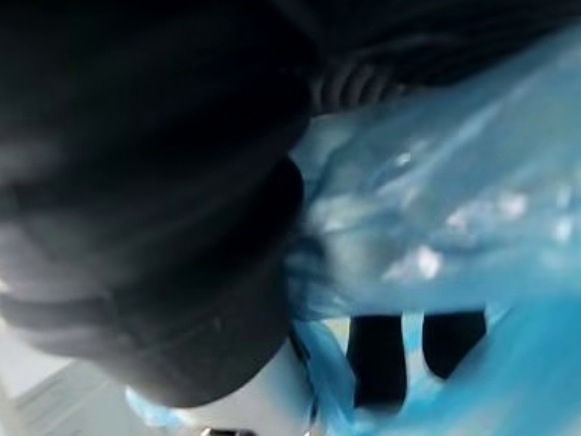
How far does the camera sit from the spot at pixel [531, 269], in millimetres?
87 mm
What's the distance to the spot at pixel [471, 194] from the camera position, in millimetres?
87 mm
If I drew a straight line from the spot at pixel [281, 371] to the spot at pixel [40, 311], how long would it be, in millimetres?
56 mm
What depth would a depth sensor at the camera report for the spot at pixel [513, 141], in millimetres?
83 mm
What's the camera's distance to the spot at pixel [281, 371], in millimetres?
106 mm
What's the depth to the spot at pixel [40, 311], in millimetres?
66 mm
What is the distance between the camera and the spot at pixel [87, 355], in millimetres?
73 mm
